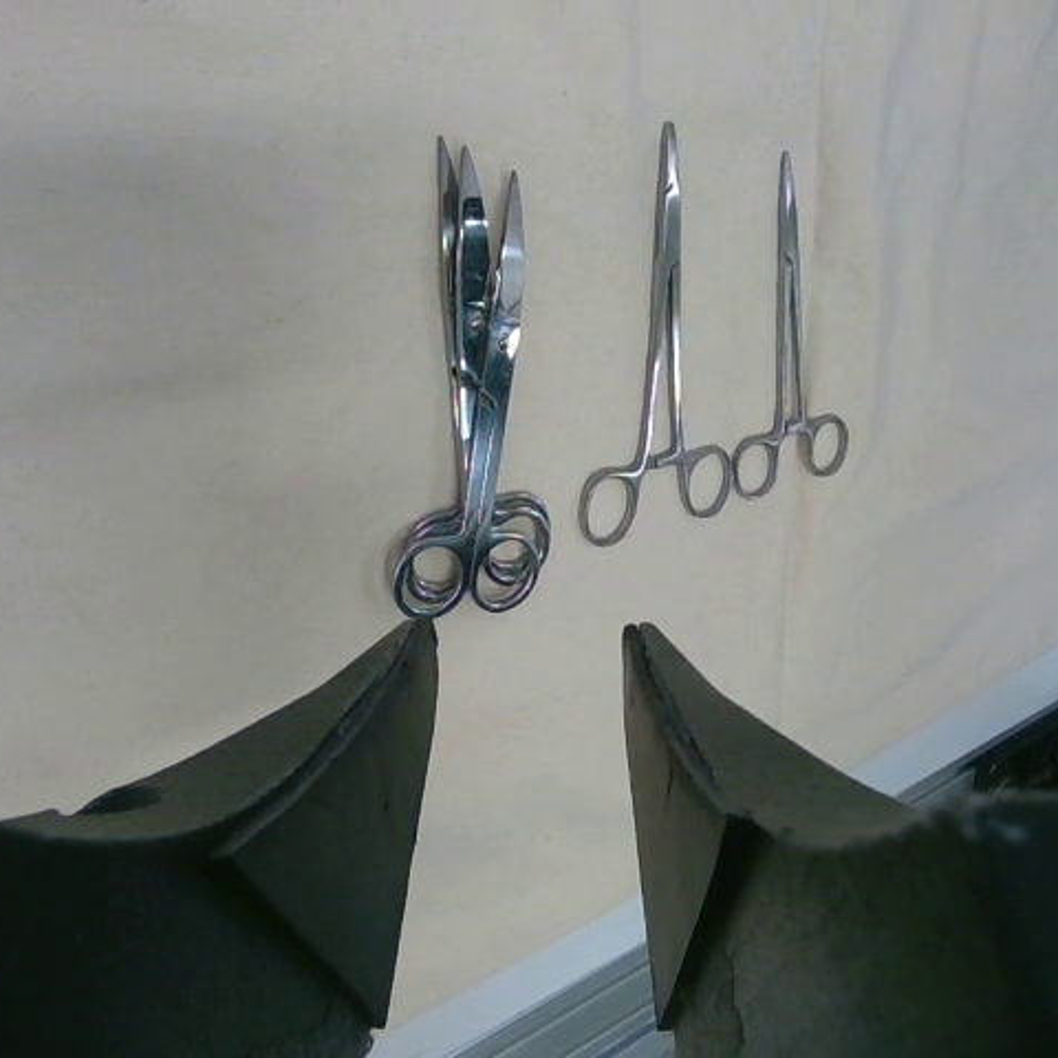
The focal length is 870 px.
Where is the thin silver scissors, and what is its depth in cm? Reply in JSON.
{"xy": [470, 530], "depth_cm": 27.6}
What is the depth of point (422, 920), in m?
0.326
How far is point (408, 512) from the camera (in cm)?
26.7
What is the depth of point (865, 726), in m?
0.455
